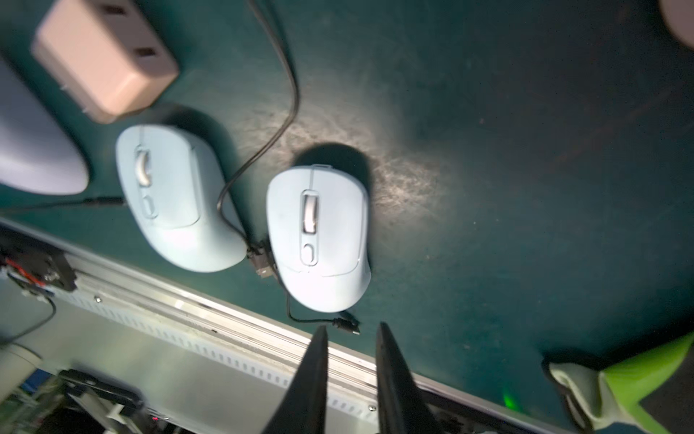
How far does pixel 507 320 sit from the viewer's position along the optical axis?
6.78 inches

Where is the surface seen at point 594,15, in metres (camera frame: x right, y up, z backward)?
(0.090, 0.064, -0.088)

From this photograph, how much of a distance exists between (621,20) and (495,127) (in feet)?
0.16

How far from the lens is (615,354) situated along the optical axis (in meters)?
0.17

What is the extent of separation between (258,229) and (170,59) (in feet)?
0.35

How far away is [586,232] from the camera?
0.13m

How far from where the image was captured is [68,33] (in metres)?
0.10

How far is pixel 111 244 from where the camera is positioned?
0.769 ft

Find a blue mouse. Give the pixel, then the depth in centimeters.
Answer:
(320, 240), 12.8 centimeters

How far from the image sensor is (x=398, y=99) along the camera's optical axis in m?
0.12

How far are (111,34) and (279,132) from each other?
78mm

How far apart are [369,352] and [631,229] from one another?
0.20 metres

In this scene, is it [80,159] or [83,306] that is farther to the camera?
[83,306]

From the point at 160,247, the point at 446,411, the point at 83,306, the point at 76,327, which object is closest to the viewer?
the point at 160,247

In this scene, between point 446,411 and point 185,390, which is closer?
point 446,411

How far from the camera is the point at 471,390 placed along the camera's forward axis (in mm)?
226

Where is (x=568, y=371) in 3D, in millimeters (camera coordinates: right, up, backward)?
(152, -106, -166)

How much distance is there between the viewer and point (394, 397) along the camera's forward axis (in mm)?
66
